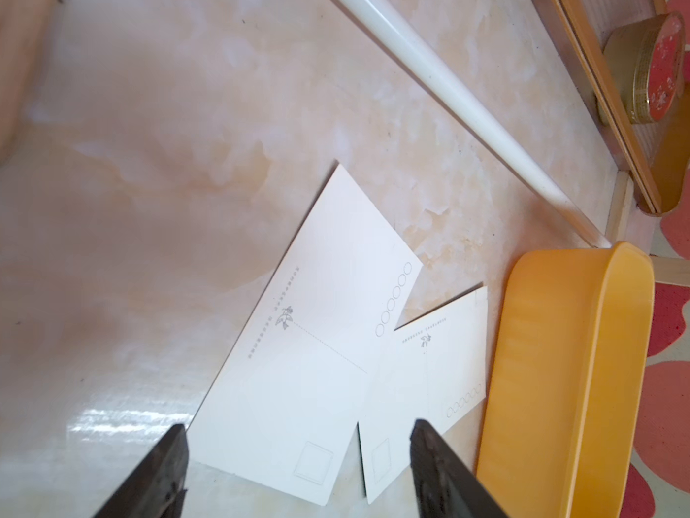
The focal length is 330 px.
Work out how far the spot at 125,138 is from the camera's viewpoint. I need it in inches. ~4.1 in.
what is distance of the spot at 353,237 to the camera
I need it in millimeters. ~181 mm.
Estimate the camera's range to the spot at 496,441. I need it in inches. ~11.2 in.
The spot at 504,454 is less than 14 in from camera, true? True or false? True.
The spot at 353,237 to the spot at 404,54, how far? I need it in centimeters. ~9.5 cm.
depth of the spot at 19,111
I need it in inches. ~3.2 in.
